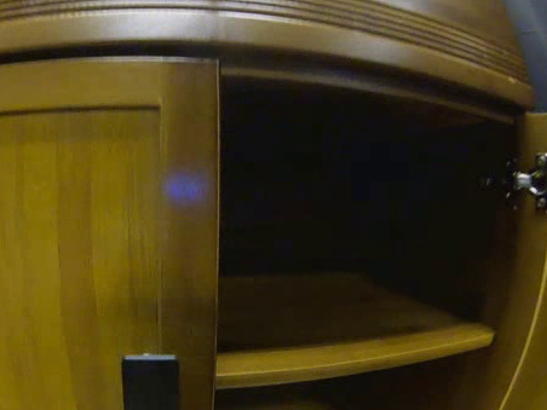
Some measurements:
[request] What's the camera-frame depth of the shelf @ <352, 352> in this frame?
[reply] Roughly 259 millimeters
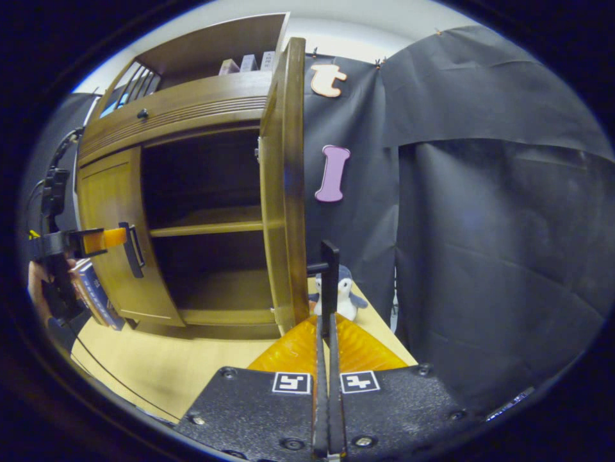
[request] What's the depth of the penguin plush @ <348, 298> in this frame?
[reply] Roughly 541 millimeters
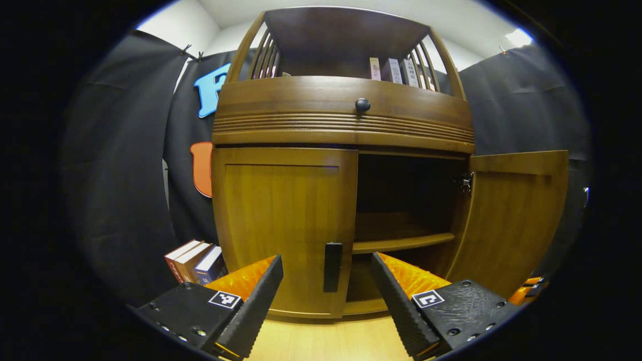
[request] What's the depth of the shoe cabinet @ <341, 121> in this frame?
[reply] Roughly 290 millimeters
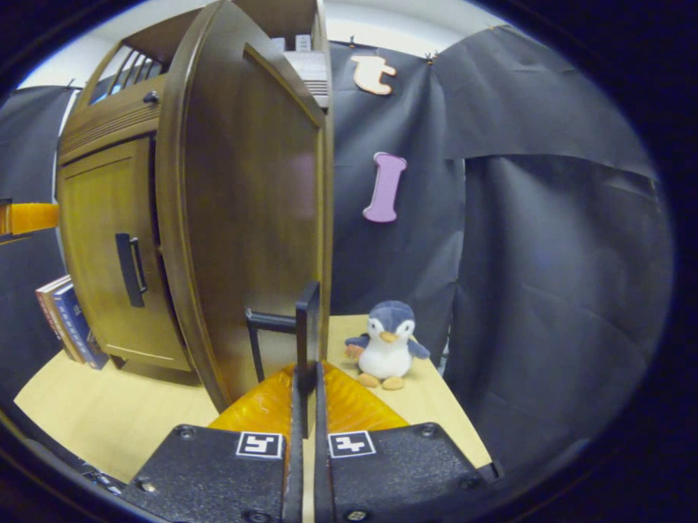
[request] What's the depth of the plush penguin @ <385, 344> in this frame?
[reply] Roughly 508 millimeters
